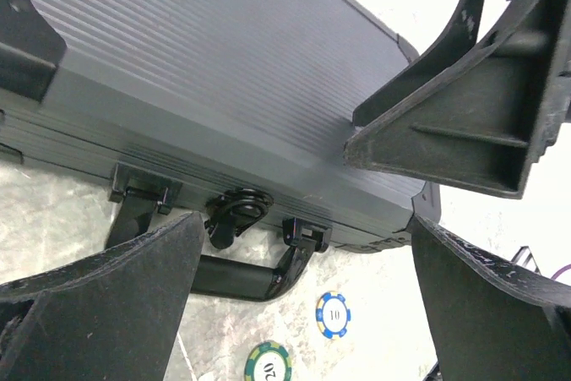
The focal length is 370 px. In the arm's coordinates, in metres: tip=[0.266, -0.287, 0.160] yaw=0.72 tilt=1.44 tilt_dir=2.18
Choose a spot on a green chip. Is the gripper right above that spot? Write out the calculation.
Green chip: at (262, 355)
Where the gripper would land: (246, 249)
Gap right in the picture ~ 0.077 m
Gap up in the picture ~ -0.040 m
Picture right, in the arm's axes = (cos(yaw), sin(yaw)) = (cos(0.72), sin(0.72)) = (0.752, 0.659)
Picture up, in the arm's axes = (-sin(yaw), cos(yaw)) = (-0.659, 0.752)
Move = gap right * picture right + gap up * picture up = 0.077 * (0.752, 0.659) + (-0.040) * (-0.659, 0.752) = (0.084, 0.021) m
Goal = tip + move = (0.266, -0.287) + (0.084, 0.021) = (0.350, -0.266) m
Distance to move = sqrt(0.084**2 + 0.021**2) = 0.087 m
Lined up (within 0.02 m)? 0.087 >= 0.02, so no
